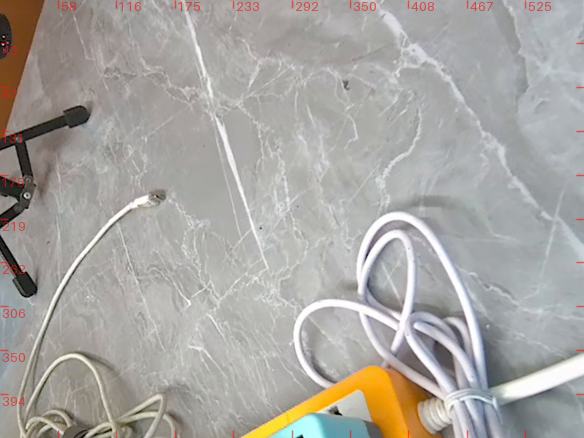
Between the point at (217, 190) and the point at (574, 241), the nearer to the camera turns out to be the point at (574, 241).
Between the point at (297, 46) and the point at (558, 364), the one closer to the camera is the point at (558, 364).
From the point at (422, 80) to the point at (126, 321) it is 26.0 cm.
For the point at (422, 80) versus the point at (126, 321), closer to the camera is the point at (422, 80).
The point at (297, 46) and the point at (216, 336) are 18.5 cm apart.
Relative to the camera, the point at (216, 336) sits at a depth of 36.5 cm.
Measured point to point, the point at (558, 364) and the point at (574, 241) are 4.9 cm apart.
